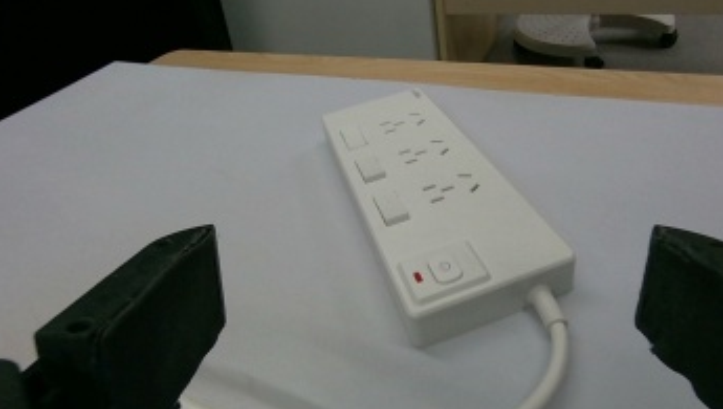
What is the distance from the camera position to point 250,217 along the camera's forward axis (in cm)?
32.4

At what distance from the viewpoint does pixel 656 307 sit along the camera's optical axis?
8.3 cm

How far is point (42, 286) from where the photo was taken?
1.013 ft

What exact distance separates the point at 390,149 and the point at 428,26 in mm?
1321

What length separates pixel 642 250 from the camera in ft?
0.767

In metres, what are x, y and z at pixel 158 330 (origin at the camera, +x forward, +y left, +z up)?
(0.072, 0.031, -0.020)

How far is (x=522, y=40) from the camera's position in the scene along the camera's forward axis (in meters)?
1.762

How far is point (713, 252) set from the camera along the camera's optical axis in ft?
0.243

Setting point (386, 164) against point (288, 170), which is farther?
point (288, 170)

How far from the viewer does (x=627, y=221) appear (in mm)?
251

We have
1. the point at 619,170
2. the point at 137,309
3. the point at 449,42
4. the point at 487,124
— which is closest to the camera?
the point at 137,309

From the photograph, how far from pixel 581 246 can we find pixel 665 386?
0.083 meters

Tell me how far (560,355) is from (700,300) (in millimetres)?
128

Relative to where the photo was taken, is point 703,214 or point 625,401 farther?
point 703,214

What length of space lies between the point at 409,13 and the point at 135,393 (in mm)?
1586

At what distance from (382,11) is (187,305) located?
63.32 inches

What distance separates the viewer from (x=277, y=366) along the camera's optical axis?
0.738 ft

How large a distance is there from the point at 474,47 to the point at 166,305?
1.853 meters

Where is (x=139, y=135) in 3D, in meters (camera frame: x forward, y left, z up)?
(0.464, 0.219, 0.069)

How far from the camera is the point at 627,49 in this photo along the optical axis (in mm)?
1733

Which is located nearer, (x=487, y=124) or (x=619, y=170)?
(x=619, y=170)

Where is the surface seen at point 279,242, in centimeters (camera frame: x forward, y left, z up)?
(29.7, 5.2, -2.4)

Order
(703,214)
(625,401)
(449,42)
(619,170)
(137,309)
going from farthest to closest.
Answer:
(449,42)
(619,170)
(703,214)
(625,401)
(137,309)
